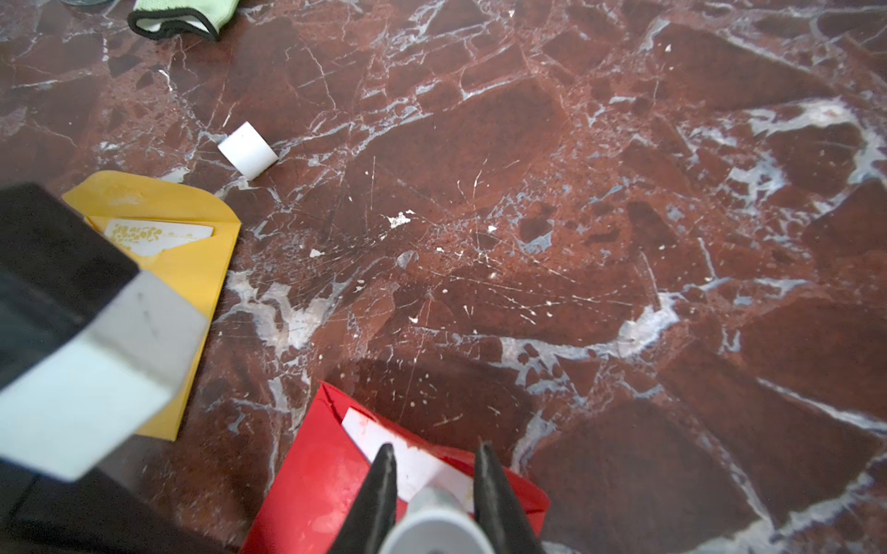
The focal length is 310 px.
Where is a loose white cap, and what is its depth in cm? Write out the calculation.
Position in the image: (248, 151)
Opposite edges: (233, 165), (263, 138)
Span in pixels = √((263 - 233)² + (165 - 138)²) = 40 px
Real span ≈ 2.2 cm
Depth = focal length × real span / span in pixels = 310 × 2.2 / 40 = 17.1 cm
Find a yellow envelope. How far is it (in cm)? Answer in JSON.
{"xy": [202, 268], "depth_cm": 17.7}
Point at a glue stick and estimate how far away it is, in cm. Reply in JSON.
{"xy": [437, 522], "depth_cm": 6.6}
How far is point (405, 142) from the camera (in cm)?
19.5
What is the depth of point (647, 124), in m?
0.180
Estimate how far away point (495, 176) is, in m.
0.180
